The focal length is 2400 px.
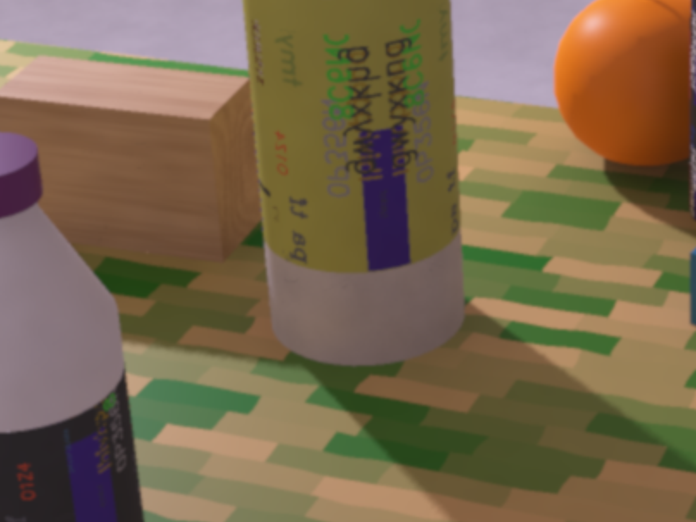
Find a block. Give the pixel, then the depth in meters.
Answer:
[138, 154], 0.980 meters

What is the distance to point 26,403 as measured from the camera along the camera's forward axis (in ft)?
2.230

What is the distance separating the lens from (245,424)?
34.61 inches

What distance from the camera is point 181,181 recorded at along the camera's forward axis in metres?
0.979

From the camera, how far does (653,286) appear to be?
0.950m

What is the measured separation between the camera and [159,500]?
839mm

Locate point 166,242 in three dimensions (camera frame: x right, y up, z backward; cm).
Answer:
(-7.5, 0.8, -99.6)

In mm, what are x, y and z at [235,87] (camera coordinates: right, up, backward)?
(-46, 71, -985)

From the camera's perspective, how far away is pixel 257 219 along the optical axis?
1019mm

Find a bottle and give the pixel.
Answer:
(26, 447)

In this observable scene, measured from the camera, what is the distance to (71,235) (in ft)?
3.322

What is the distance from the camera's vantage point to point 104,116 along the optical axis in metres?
0.977
